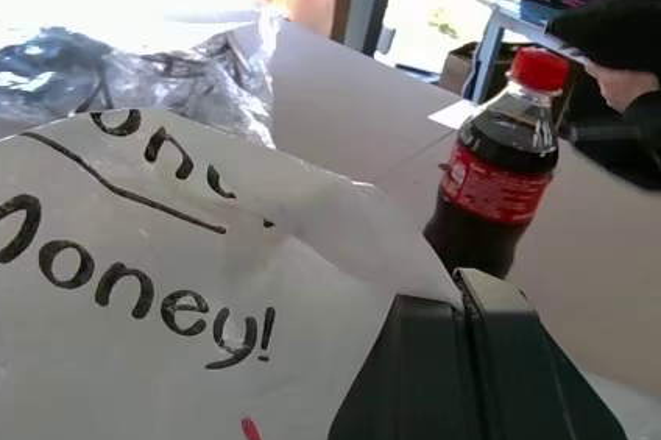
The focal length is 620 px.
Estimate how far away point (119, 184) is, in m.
0.108
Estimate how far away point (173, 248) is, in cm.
11.2
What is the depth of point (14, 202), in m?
0.102
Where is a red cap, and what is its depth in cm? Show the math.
Position in the image: (541, 70)
Edges: (515, 62), (566, 79)
Size in the image = sqrt((566 - 515)^2 + (79 - 62)^2) = 54 px
True size: about 2.9 cm
Depth = focal length * true size / size in the image = 620 * 2.9 / 54 = 33.3 cm
